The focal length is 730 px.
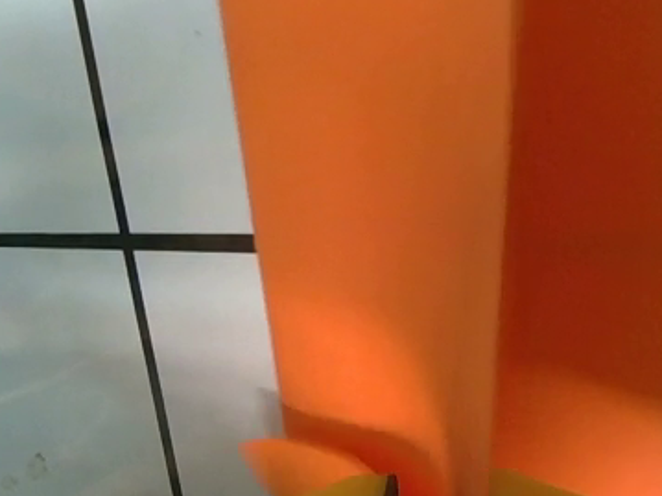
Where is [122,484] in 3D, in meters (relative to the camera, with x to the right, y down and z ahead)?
(-0.055, 0.063, 0.202)

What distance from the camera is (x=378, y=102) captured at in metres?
0.12

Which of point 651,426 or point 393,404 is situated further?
point 393,404

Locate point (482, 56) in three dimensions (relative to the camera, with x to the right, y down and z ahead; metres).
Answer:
(0.023, -0.029, 0.106)

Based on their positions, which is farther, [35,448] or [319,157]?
[35,448]

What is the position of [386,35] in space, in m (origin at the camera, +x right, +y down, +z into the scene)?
(0.009, -0.034, 0.117)

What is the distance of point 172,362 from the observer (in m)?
0.17

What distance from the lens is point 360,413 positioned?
14.0 cm

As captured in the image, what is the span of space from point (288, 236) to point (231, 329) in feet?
0.10

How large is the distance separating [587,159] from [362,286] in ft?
0.16

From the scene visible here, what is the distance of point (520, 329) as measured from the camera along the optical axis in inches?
4.39

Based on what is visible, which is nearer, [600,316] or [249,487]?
[600,316]

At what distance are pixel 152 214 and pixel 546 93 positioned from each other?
0.10 meters

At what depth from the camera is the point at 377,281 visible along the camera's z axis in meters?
0.13

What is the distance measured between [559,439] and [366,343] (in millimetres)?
39

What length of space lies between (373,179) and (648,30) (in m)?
0.05

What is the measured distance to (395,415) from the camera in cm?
13.4

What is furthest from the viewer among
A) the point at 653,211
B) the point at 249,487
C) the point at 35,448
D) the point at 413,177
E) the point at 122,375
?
the point at 35,448

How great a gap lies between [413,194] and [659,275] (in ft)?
0.14

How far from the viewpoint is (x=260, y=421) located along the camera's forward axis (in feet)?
0.53

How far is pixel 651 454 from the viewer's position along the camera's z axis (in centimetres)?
10.4

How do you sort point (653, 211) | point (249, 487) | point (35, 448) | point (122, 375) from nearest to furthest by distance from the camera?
1. point (653, 211)
2. point (249, 487)
3. point (122, 375)
4. point (35, 448)

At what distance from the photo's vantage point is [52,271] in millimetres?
198
